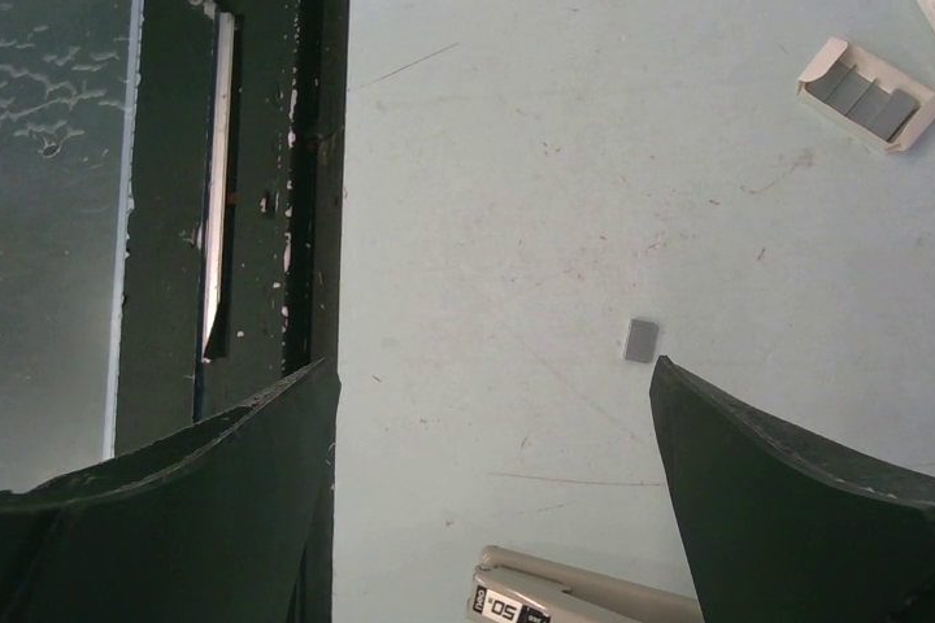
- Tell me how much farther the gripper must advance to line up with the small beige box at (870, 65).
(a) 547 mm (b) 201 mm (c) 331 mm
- (b)
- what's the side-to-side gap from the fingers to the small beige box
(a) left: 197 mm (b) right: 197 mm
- (b)
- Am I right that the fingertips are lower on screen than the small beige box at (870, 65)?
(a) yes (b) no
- (a)
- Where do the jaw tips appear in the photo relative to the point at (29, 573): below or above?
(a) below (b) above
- (b)
